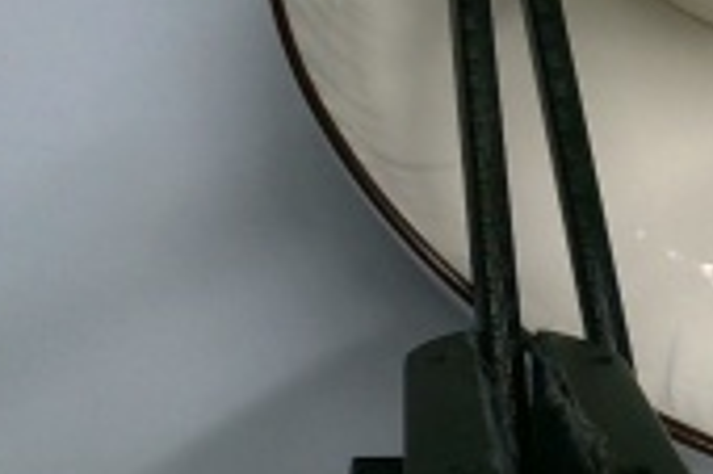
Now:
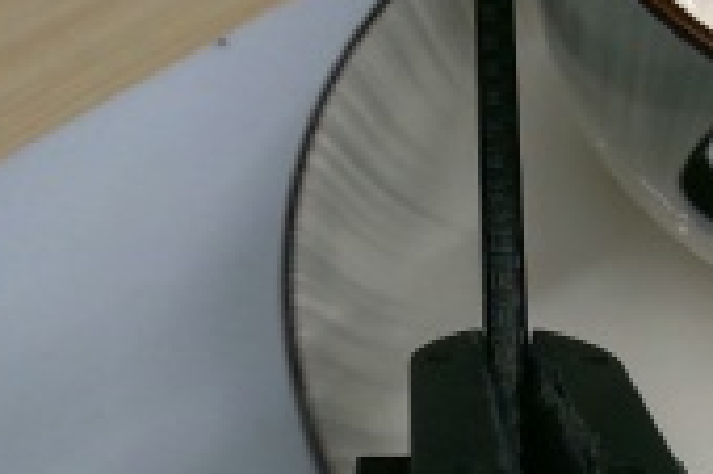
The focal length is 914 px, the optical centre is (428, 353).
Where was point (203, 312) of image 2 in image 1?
[164, 37]
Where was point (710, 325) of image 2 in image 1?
[648, 71]
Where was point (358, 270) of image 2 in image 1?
out of view
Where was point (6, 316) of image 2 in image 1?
out of view
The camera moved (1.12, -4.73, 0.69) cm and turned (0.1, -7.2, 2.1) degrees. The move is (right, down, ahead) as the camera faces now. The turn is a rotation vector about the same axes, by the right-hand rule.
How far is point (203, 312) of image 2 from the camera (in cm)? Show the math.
Match in image 1: (164, 37)
Lens distortion: small
Corrected for the turn = (164, 37) rotated by (-0.1, 7.2, -2.1) degrees = (274, 55)
Parallax in y = 55 - 312 = -257 px
Pixels from centre = 55 - 353 = -298 px
Depth = (focal length * move down - pixels from centre * move ahead) / parallax = (914 * (-4.73) - (-298) * 0.69) / (-257) = (-4323.22 - (-205.62)) / (-257) = -4117.6 / (-257) = 16.0 cm
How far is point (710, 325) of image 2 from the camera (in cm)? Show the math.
Match in image 1: (648, 71)
Lens distortion: small
Corrected for the turn = (648, 71) rotated by (-0.1, 7.2, -2.1) degrees = (763, 52)
Parallax in y = 52 - 325 = -273 px
Pixels from centre = 52 - 353 = -301 px
Depth = (focal length * move down - pixels from centre * move ahead) / parallax = (914 * (-4.73) - (-301) * 0.69) / (-273) = (-4323.22 - (-207.69)) / (-273) = -4115.53 / (-273) = 15.1 cm
